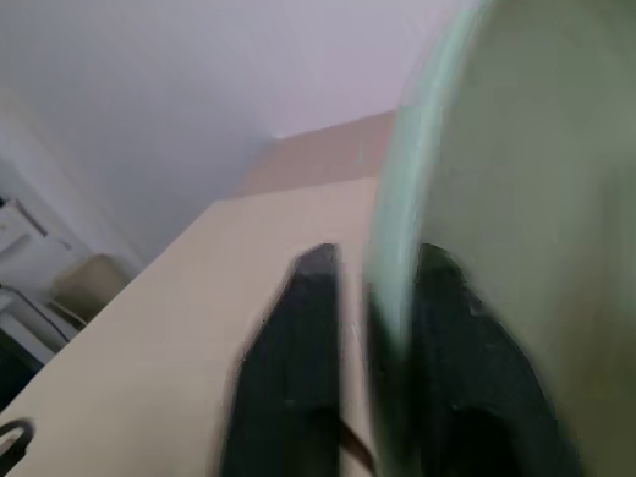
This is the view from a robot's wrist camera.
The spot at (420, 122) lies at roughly 7.5 centimetres from the camera.
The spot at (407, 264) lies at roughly 7.4 centimetres from the camera.
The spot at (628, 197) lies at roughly 17.5 centimetres from the camera.
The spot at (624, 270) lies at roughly 17.7 centimetres from the camera.
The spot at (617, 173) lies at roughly 17.1 centimetres from the camera.
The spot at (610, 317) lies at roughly 17.3 centimetres from the camera.
